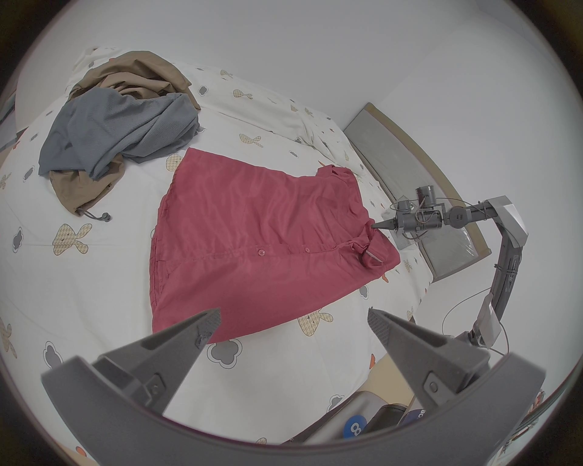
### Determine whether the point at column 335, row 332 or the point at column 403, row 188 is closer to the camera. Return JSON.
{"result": "point at column 335, row 332"}

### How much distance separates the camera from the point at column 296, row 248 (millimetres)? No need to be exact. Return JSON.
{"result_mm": 319}

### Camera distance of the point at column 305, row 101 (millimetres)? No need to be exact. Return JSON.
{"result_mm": 948}

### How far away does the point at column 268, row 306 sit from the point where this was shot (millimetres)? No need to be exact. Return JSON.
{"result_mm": 226}

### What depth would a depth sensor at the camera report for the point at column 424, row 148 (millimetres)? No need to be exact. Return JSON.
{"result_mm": 897}

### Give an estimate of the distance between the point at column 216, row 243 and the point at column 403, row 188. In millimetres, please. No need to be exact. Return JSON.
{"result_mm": 1216}

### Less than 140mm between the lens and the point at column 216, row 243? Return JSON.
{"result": false}

